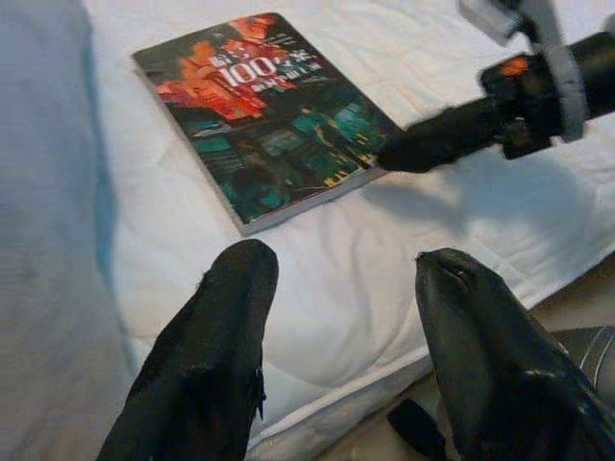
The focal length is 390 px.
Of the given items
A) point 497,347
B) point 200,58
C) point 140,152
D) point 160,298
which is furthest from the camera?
point 200,58

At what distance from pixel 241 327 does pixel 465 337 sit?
41 mm

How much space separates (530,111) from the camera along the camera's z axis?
0.210 m

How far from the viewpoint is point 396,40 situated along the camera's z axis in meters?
0.354

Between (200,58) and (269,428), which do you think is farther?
(200,58)

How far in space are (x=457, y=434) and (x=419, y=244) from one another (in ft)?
0.614

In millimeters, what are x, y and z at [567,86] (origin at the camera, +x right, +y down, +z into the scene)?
(132, -75, 199)

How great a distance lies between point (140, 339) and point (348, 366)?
4.57 inches

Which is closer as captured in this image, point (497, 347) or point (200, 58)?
point (497, 347)

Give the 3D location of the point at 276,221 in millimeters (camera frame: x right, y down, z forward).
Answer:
(-21, -7, 238)

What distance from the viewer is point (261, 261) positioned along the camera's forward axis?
0.282 feet

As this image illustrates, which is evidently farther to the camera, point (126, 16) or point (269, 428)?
point (126, 16)

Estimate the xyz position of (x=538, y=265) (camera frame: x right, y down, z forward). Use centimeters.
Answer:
(16.8, 2.4, 28.5)

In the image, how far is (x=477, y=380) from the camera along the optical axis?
0.068 meters

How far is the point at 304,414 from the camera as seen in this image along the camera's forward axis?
22.4 cm

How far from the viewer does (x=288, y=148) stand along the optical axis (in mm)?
273

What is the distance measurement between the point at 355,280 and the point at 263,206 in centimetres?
7.2

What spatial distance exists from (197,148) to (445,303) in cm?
22.0

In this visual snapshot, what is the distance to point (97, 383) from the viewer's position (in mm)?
165

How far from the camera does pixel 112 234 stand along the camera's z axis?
220 mm

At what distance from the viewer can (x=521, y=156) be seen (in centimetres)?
22.7

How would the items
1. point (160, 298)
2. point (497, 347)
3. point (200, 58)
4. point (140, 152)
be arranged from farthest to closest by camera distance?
point (200, 58), point (140, 152), point (160, 298), point (497, 347)

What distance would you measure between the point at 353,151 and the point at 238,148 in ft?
0.262
